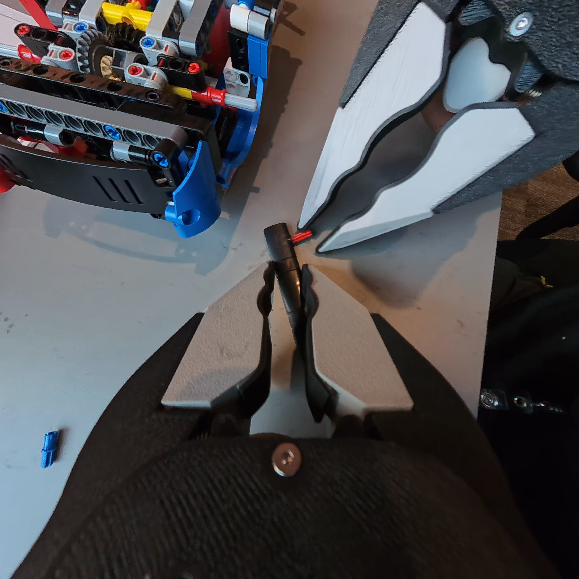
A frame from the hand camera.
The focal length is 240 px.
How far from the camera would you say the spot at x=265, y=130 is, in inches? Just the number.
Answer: 7.1
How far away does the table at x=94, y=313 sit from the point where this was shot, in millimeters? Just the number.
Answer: 145
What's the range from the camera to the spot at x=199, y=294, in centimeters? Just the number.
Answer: 15.0
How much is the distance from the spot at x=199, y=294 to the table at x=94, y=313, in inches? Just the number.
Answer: 2.4
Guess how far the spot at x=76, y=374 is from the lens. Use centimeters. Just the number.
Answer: 13.7
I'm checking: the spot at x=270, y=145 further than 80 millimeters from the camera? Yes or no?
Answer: yes
